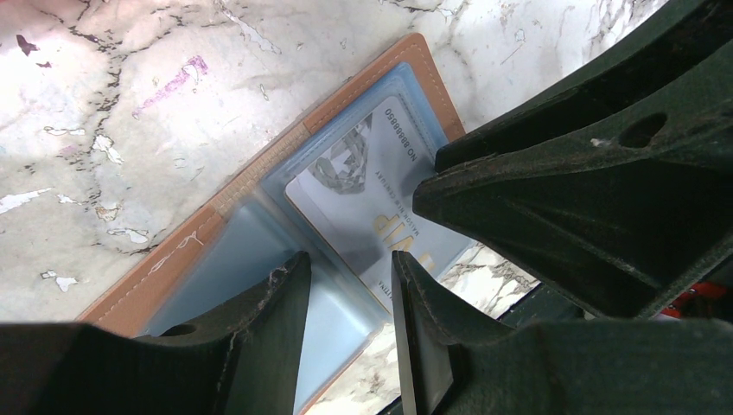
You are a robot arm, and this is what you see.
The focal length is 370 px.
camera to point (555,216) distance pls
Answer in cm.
That's 11.1 centimetres.
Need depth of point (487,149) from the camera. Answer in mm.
Approximately 140 millimetres.
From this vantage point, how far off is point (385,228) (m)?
Looks like 0.162 metres.
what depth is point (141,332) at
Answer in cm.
About 12.6 centimetres from the camera.
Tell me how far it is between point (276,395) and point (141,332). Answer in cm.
Around 6.7 centimetres.
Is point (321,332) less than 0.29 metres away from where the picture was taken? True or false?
True.
